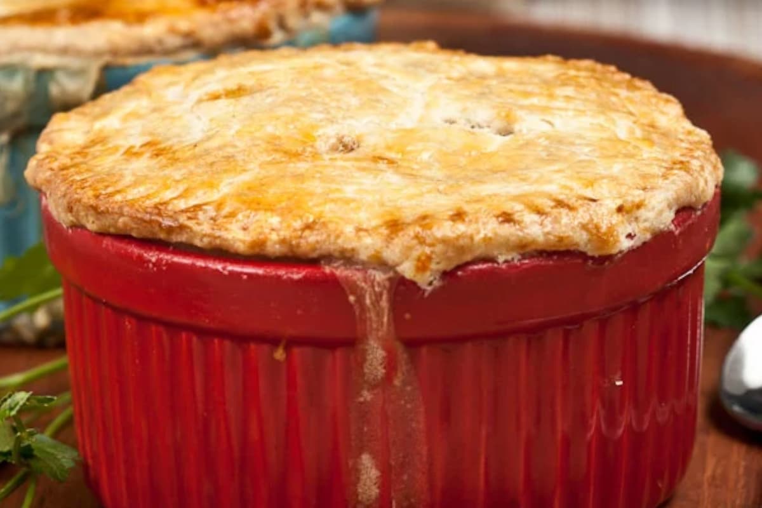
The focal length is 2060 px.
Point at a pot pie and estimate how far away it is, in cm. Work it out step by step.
Location: (378, 160)
Edge pixels: (37, 155), (719, 165)
Size in the image = sqrt((719 - 37)**2 + (165 - 155)**2) = 682 px
Actual size ~ 11.3 cm
Depth = focal length * actual size / size in the image = 2060 * 11.3 / 682 = 34.1 cm
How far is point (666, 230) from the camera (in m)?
0.331
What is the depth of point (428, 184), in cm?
32.8
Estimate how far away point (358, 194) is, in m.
0.323
